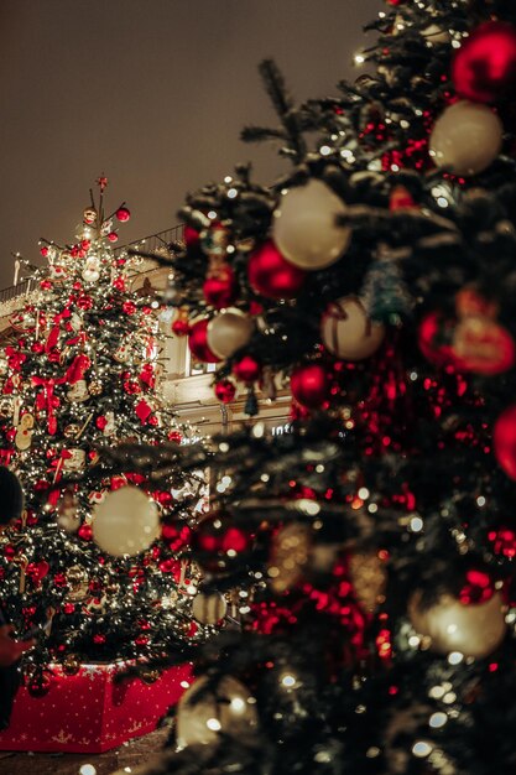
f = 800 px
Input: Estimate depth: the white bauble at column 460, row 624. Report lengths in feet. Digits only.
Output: 4
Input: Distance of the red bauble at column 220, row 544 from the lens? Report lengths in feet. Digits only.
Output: 5
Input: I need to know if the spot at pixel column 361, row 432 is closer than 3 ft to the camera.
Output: no
